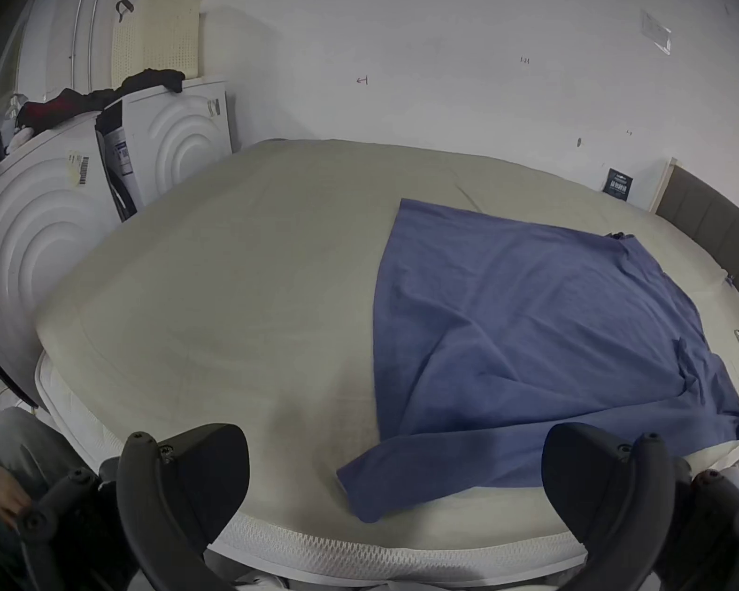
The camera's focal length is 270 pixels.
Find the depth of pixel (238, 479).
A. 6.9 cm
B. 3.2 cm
A.

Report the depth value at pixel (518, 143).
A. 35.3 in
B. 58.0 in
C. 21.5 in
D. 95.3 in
A.

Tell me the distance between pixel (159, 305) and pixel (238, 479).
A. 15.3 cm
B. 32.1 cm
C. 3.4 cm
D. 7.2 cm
B.

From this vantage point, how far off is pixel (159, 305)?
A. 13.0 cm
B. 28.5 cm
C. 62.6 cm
B.

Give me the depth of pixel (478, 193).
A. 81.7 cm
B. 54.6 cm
B.

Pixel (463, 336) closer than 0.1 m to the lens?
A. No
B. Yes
A.

